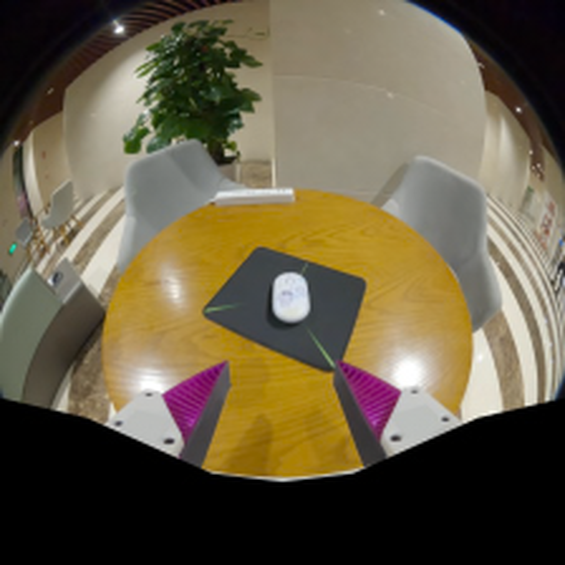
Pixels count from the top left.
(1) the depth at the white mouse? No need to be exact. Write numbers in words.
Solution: thirty-five centimetres
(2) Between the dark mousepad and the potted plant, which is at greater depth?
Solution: the potted plant
